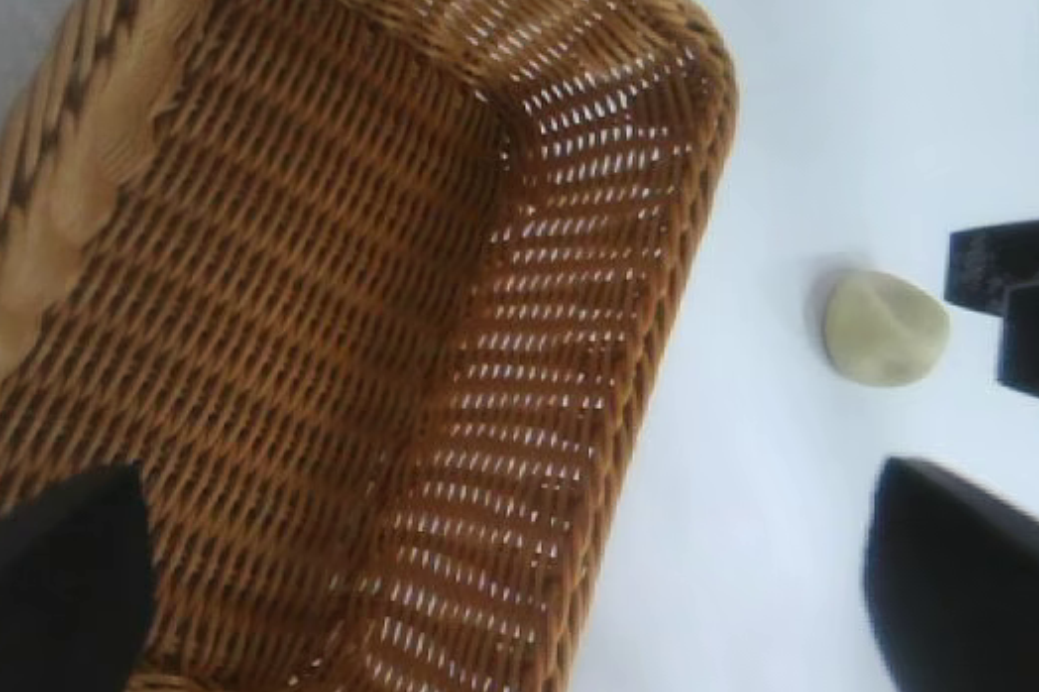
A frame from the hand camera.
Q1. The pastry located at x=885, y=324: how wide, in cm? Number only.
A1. 5.8

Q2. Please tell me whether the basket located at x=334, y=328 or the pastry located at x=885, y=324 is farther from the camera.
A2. pastry

